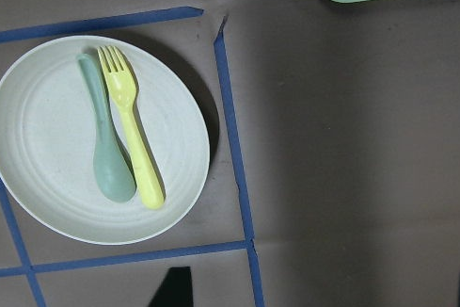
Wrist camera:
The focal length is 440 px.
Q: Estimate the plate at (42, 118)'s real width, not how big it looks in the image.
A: Approx. 19.8 centimeters.
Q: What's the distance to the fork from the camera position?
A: Approx. 38.1 centimeters.
